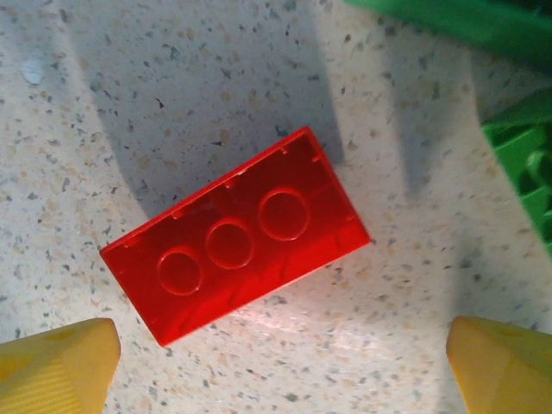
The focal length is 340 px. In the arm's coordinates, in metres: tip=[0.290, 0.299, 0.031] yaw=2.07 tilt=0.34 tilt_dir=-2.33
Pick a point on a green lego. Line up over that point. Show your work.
Green lego: at (518, 133)
Spot straight below the gripper: (287, 307)
Gap right in the image ≈ 0.064 m
Gap up in the image ≈ 0.054 m
Image right, in the arm's axes = (cos(yaw), sin(yaw)) = (cos(2.07), sin(2.07)) = (-0.479, 0.878)
Image up, in the arm's axes = (-sin(yaw), cos(yaw)) = (-0.878, -0.479)
Move = gap right × image right + gap up × image up = 0.064 × (-0.479, 0.878) + 0.054 × (-0.878, -0.479) = (-0.078, 0.030) m
Goal = tip + move = (0.290, 0.299) + (-0.078, 0.030) = (0.212, 0.329) m
Distance to move = √((-0.078)² + 0.030²) = 0.084 m
Lined up already (within 0.02 m)? 0.084 ≥ 0.02, so no
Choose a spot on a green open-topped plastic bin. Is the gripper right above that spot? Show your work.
Green open-topped plastic bin: at (511, 28)
Spot straight below the gripper: (287, 307)
Gap right in the image ≈ 0.051 m
Gap up in the image ≈ 0.076 m
Image right, in the arm's axes = (cos(yaw), sin(yaw)) = (cos(2.07), sin(2.07)) = (-0.479, 0.878)
Image up, in the arm's axes = (-sin(yaw), cos(yaw)) = (-0.878, -0.479)
Move = gap right × image right + gap up × image up = 0.051 × (-0.479, 0.878) + 0.076 × (-0.878, -0.479) = (-0.091, 0.008) m
Goal = tip + move = (0.290, 0.299) + (-0.091, 0.008) = (0.199, 0.307) m
Distance to move = √((-0.091)² + 0.008²) = 0.091 m
Lined up (within 0.02 m)? 0.091 ≥ 0.02, so no
